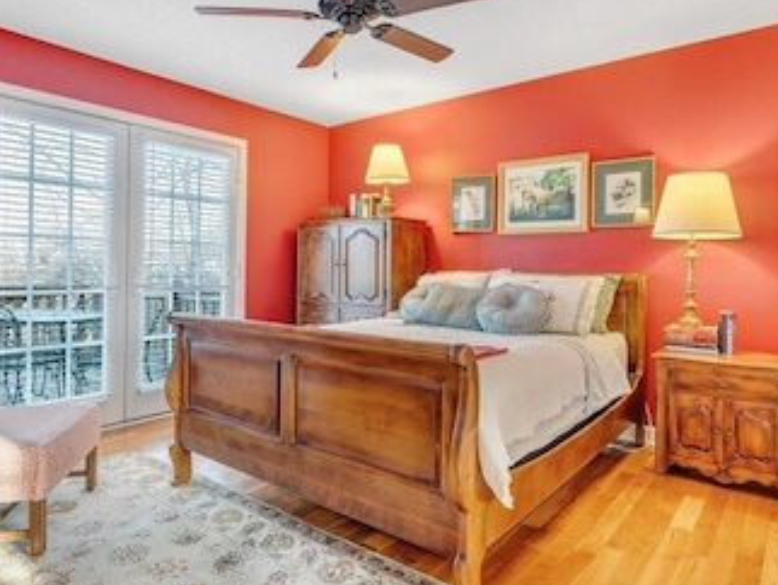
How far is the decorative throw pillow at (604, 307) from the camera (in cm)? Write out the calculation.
Opposite edges: (612, 275), (597, 334)
Real size ~ 37.0 cm
Apparent size = sqrt((612 - 597)**2 + (334 - 275)**2) = 61 px
Focal length ~ 570 px
Distance = focal length * real size / apparent size = 570 * 37.0 / 61 = 345.7 cm
